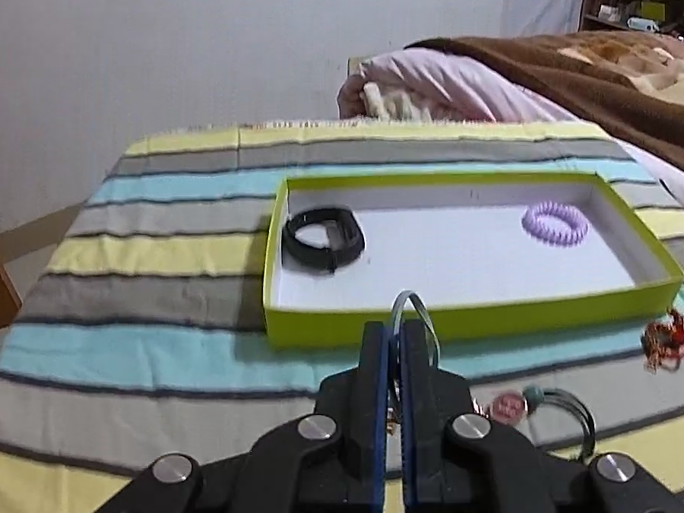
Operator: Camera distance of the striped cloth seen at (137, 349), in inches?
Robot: 9.8 inches
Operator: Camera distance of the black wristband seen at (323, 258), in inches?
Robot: 12.5 inches
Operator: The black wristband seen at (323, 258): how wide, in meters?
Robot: 0.054 meters
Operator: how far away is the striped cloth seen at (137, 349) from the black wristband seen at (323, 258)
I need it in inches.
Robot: 5.5 inches
